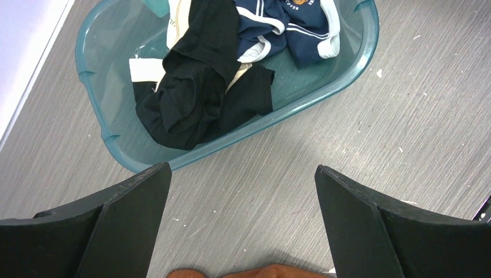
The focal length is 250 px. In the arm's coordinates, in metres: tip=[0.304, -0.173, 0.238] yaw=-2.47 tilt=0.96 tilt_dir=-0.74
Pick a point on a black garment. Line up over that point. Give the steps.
Black garment: at (186, 114)
Spot straight below the gripper: (277, 162)
Offset right in the picture ≈ -0.090 m
Offset up in the picture ≈ 0.056 m
Picture right, in the arm's axes = (cos(yaw), sin(yaw)) = (cos(-2.47), sin(-2.47)) = (-0.783, -0.622)
Picture up, in the arm's axes = (-sin(yaw), cos(yaw)) = (0.622, -0.783)
Move = offset right · picture right + offset up · picture up = -0.090 · (-0.783, -0.622) + 0.056 · (0.622, -0.783) = (0.105, 0.012) m
Target = tip + move = (0.304, -0.173) + (0.105, 0.012) = (0.409, -0.161) m
Length of the move = √(0.105² + 0.012²) = 0.106 m
Lined up to begin with (within 0.02 m)? 0.106 ≥ 0.02, so no
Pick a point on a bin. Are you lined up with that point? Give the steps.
Bin: at (121, 33)
Spot straight below the gripper: (277, 162)
Offset right in the picture ≈ -0.223 m
Offset up in the picture ≈ 0.192 m
Picture right, in the arm's axes = (cos(yaw), sin(yaw)) = (cos(-2.47), sin(-2.47)) = (-0.783, -0.622)
Picture up, in the arm's axes = (-sin(yaw), cos(yaw)) = (0.622, -0.783)
Move = offset right · picture right + offset up · picture up = -0.223 · (-0.783, -0.622) + 0.192 · (0.622, -0.783) = (0.294, -0.012) m
Target = tip + move = (0.304, -0.173) + (0.294, -0.012) = (0.598, -0.185) m
Length of the move = √(0.294² + (-0.012)²) = 0.294 m
Lined up (within 0.02 m)? 0.294 ≥ 0.02, so no
